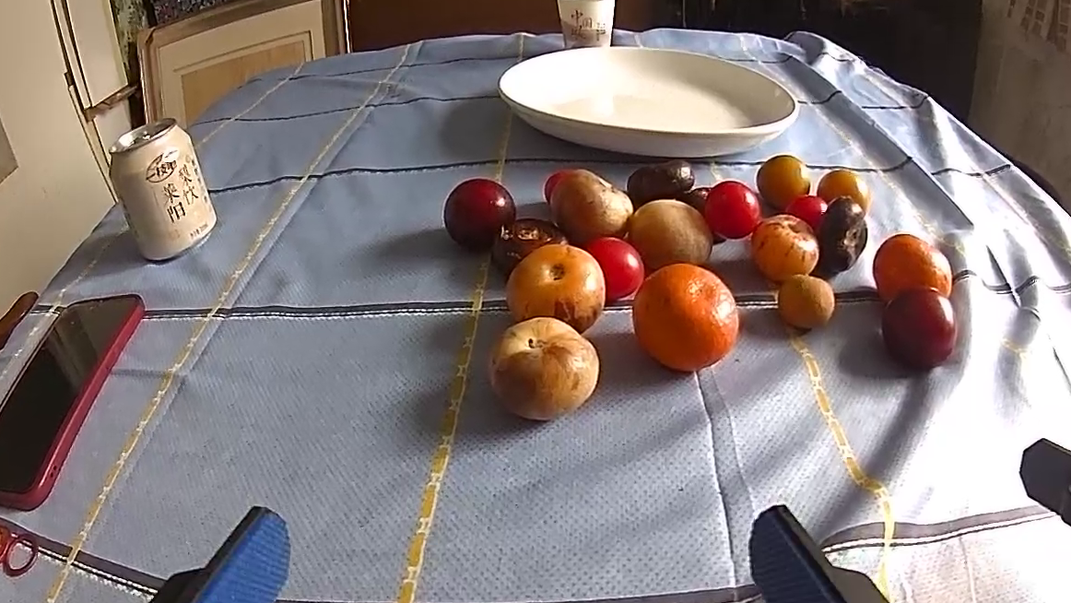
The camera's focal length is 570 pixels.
> How wide does the tan apple measure?
4 cm
> The drink can at (161, 193) to the red phone at (56, 384), how far?
14 cm
> Any idea how far the paper cup at (588, 17) is from the tan apple at (547, 369)?
54 cm
> what depth is the tan apple at
21 cm
